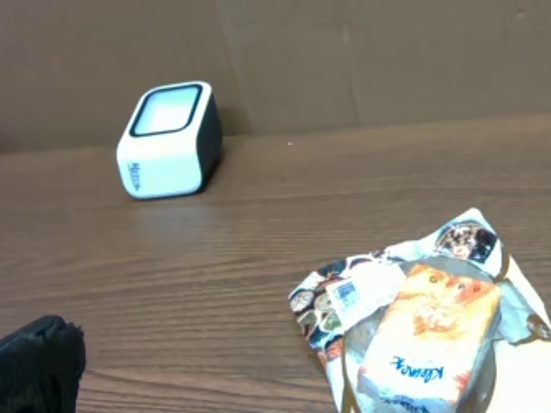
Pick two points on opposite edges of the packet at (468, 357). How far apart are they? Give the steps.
True size ≈ 12.4 cm
Endpoints: (337, 408), (549, 327)
Size in pixels = √((549 - 337)² + (408 - 327)²) = 227 px
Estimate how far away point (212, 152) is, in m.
0.60
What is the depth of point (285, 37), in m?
0.62
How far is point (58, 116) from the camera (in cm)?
76.4
